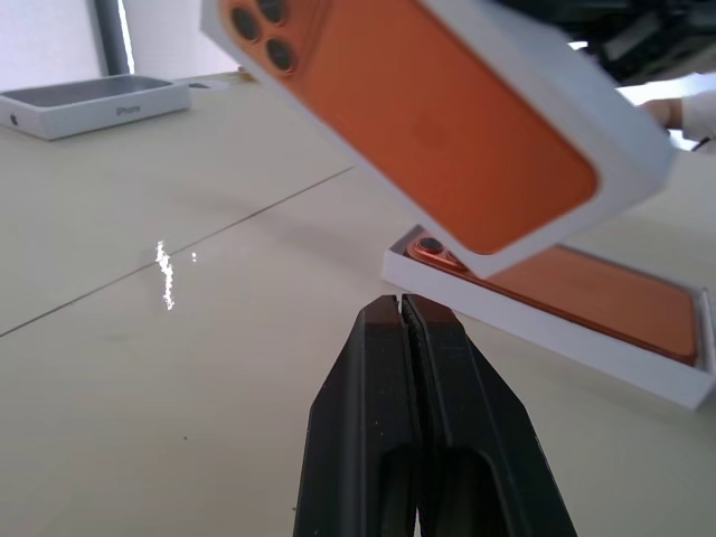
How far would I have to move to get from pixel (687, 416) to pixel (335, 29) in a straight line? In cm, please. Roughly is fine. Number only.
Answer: 23
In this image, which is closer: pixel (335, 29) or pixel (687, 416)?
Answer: pixel (335, 29)
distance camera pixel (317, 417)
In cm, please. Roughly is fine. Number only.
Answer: 7
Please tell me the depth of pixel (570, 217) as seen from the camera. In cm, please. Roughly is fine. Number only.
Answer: 13
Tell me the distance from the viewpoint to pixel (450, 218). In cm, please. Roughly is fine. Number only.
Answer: 15
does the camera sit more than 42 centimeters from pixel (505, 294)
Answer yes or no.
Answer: No.
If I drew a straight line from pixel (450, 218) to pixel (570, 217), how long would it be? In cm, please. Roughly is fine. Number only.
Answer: 4
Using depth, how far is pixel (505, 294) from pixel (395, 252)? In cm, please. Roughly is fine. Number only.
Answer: 7
